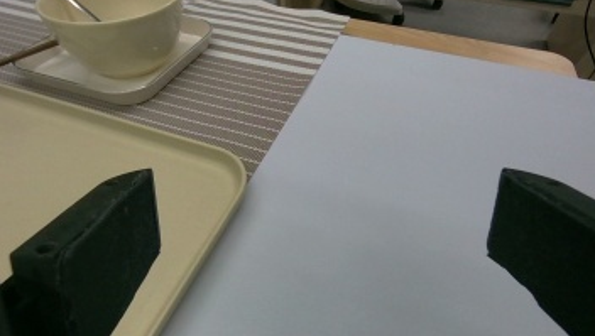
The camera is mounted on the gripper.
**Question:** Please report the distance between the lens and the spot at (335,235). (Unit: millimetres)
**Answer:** 227

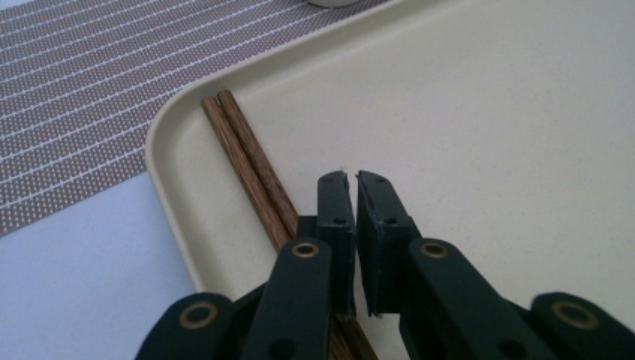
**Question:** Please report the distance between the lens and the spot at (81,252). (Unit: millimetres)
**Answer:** 122

